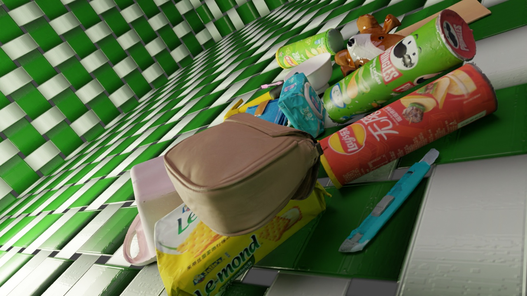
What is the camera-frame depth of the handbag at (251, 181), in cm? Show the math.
Edges: (183, 202), (313, 138)
Real size parallel to the image plane ≈ 17.3 cm
Size in pixels = √((313 − 183)² + (202 − 138)²) = 145 px
Focal length ≈ 380 px
Distance from the camera = focal length × real size ÷ size in pixels = 380 × 17.3 ÷ 145 = 45.3 cm
